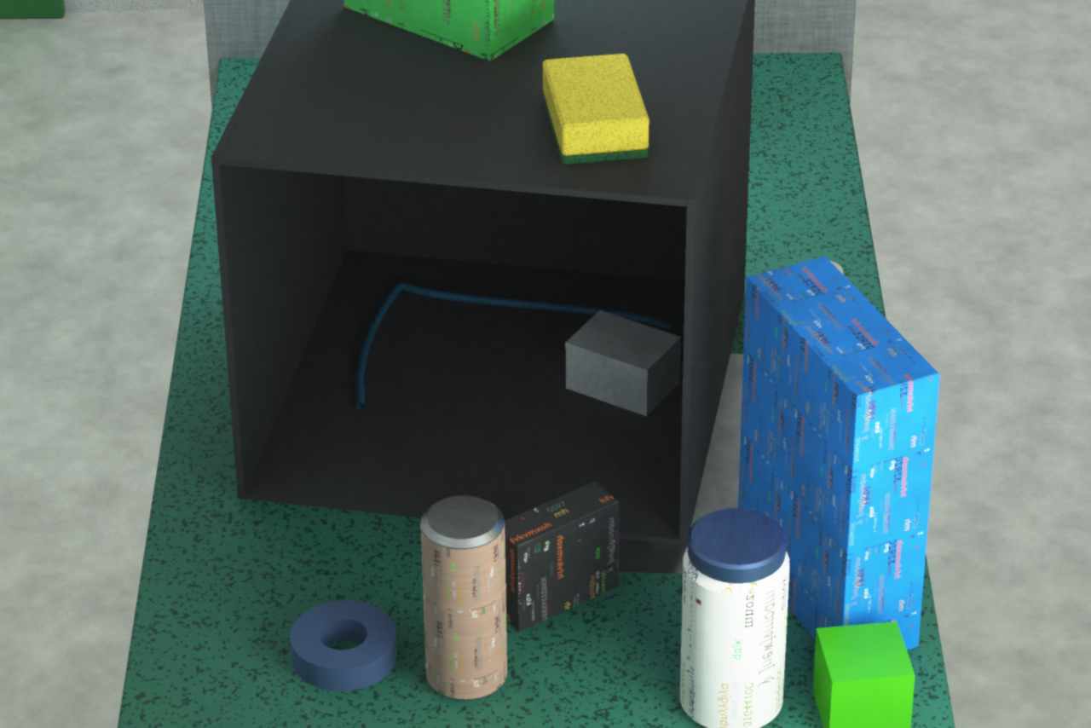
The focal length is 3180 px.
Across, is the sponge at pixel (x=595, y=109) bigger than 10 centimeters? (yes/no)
no
